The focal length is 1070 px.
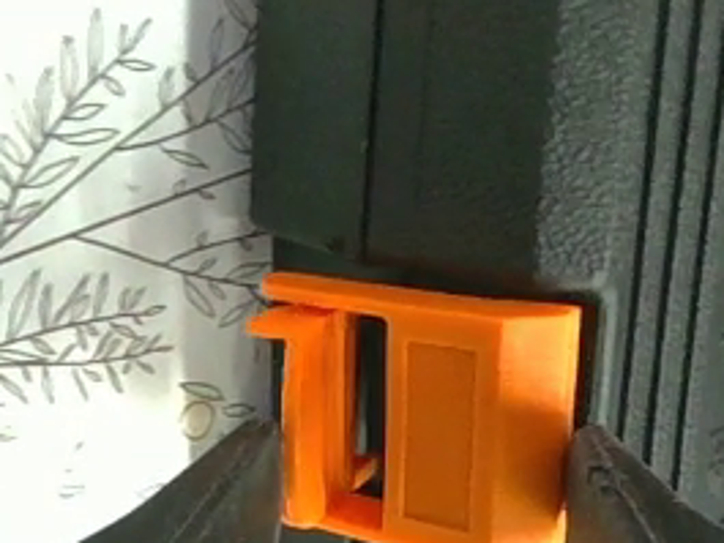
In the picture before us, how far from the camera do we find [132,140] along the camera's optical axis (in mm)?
165

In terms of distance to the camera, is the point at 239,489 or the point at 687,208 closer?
the point at 239,489

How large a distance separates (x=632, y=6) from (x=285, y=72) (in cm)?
5.5

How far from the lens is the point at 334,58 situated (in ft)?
0.52

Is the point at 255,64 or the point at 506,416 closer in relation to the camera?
the point at 506,416

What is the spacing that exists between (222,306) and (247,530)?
2.61 inches

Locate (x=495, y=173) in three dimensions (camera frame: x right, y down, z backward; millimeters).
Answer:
(18, -13, -142)

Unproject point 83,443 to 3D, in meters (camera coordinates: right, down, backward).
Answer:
(-0.043, 0.027, -0.168)

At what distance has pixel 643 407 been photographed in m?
0.17

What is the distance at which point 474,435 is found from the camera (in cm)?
14.0

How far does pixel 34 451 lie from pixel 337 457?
4.6cm

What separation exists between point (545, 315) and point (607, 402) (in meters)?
0.02

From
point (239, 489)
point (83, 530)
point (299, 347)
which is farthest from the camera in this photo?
point (83, 530)

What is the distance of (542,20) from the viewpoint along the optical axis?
5.35 inches

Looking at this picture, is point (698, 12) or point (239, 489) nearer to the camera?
point (239, 489)

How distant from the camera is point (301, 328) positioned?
151 millimetres

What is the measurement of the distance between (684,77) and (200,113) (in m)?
0.08

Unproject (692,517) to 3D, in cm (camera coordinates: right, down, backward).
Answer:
(3.3, 2.4, -10.2)

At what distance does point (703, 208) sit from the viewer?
0.554 feet

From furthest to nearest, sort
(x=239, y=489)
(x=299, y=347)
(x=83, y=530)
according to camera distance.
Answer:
(x=83, y=530)
(x=299, y=347)
(x=239, y=489)

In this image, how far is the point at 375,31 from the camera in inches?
5.95

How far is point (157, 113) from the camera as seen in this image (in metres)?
0.17
